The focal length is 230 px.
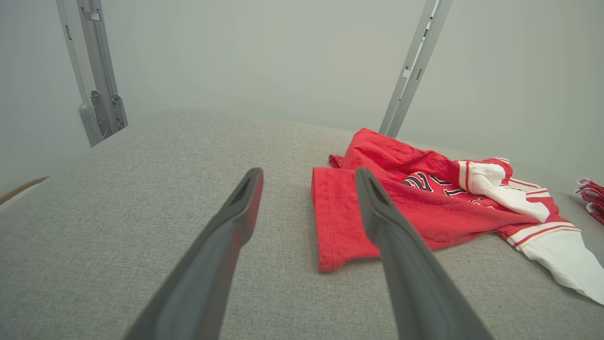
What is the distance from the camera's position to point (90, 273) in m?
0.190

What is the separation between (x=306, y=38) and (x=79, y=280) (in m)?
0.747

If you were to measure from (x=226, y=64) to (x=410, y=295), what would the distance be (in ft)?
2.720

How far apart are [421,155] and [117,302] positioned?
1.313 feet

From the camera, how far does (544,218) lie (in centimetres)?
31.8

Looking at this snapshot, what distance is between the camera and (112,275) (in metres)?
0.192

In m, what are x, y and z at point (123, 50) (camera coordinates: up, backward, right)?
(0.364, -0.728, -0.576)

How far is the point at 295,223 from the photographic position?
263 millimetres

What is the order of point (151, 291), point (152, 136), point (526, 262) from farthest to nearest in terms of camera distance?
1. point (152, 136)
2. point (526, 262)
3. point (151, 291)

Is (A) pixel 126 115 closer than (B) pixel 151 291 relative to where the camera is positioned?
No

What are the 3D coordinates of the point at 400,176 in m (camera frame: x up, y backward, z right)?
(-0.022, -0.353, 0.154)

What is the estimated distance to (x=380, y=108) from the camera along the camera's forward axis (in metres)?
0.824

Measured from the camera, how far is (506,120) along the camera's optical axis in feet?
2.649

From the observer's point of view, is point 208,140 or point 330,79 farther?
point 330,79

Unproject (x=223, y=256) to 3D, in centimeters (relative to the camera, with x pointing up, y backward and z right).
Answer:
(-2.8, -6.9, -2.3)

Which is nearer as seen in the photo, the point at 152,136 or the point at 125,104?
the point at 152,136

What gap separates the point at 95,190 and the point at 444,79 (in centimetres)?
93.8

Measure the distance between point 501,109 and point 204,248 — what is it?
3.467ft

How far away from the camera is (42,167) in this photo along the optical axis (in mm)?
560

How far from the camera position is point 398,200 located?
0.270m

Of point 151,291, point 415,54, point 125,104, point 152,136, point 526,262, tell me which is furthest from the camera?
point 125,104

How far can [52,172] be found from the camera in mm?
592

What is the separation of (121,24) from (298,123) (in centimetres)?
66.8
